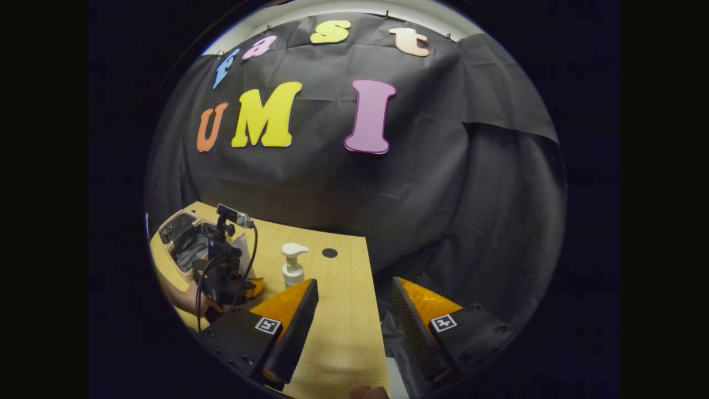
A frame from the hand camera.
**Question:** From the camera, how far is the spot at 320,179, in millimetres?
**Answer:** 717 mm.

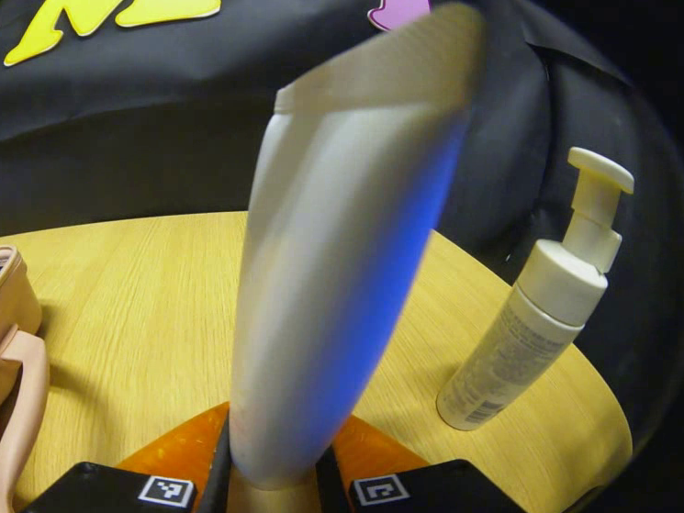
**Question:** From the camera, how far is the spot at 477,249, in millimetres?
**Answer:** 617 mm.

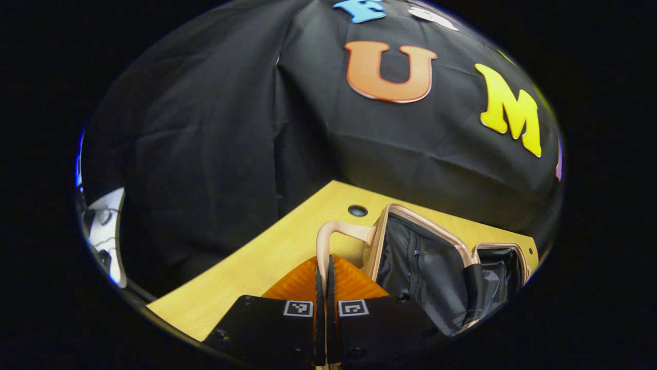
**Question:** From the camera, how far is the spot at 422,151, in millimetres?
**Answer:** 395 mm.

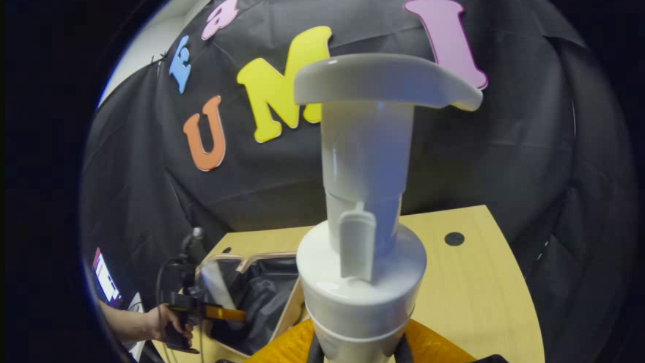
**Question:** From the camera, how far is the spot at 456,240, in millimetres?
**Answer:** 548 mm.

